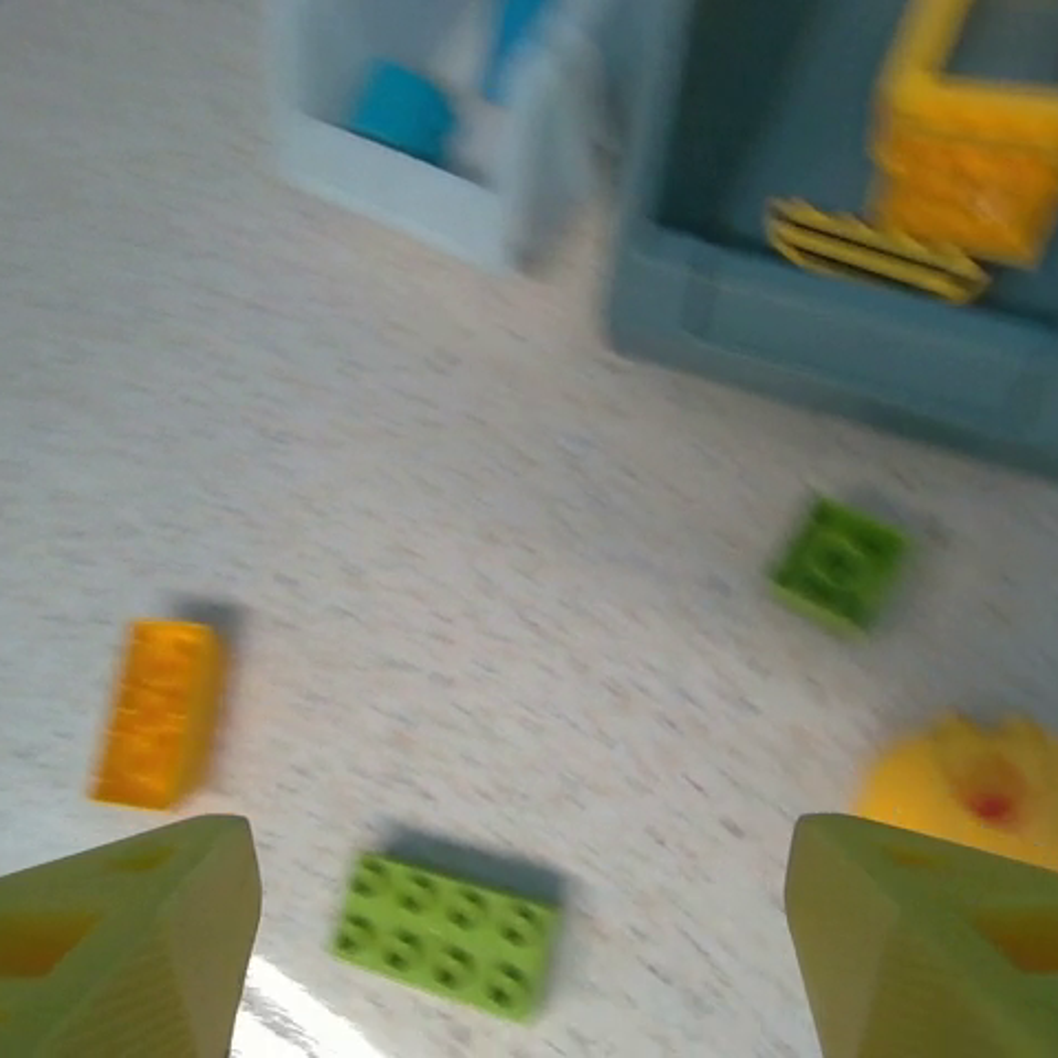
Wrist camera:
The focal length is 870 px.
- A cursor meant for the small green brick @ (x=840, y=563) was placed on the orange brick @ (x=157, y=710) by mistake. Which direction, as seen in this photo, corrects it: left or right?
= right
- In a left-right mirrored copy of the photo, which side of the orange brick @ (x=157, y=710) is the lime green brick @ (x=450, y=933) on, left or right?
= left
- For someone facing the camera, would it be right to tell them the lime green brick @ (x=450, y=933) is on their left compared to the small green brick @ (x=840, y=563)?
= no
